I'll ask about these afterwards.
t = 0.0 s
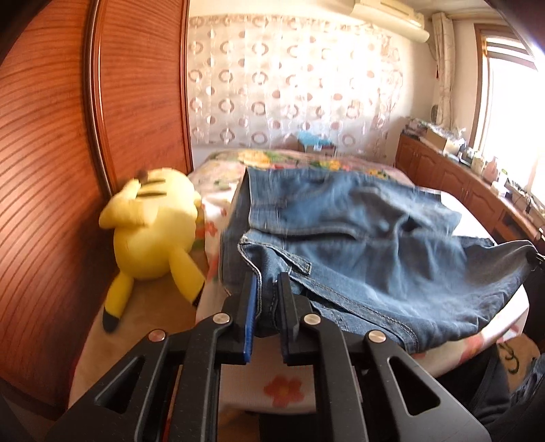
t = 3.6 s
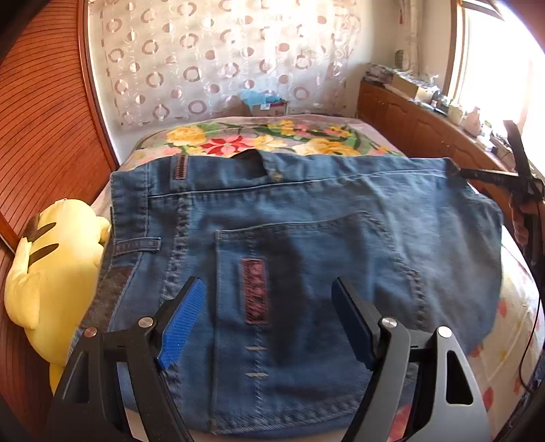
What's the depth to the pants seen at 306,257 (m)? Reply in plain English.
The pants seen at 306,257 have a depth from the camera of 0.148 m.
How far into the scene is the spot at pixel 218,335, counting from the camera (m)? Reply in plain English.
From where the picture was taken, the spot at pixel 218,335 is about 0.121 m away.
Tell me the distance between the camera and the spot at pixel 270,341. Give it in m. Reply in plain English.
The spot at pixel 270,341 is at a depth of 0.122 m.
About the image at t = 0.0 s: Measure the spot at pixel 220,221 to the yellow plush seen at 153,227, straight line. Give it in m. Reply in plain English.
The distance separating the spot at pixel 220,221 and the yellow plush seen at 153,227 is roughly 0.264 m.
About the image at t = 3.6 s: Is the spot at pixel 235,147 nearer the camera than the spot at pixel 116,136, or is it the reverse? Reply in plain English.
Between the spot at pixel 235,147 and the spot at pixel 116,136, the one that comes first in depth is the spot at pixel 235,147.
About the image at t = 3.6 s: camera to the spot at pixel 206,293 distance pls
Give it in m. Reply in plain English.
The spot at pixel 206,293 lies at roughly 0.136 m from the camera.
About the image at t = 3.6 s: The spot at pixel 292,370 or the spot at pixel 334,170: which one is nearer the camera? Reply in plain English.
From the camera's viewpoint, the closer of the spot at pixel 292,370 and the spot at pixel 334,170 is the spot at pixel 292,370.
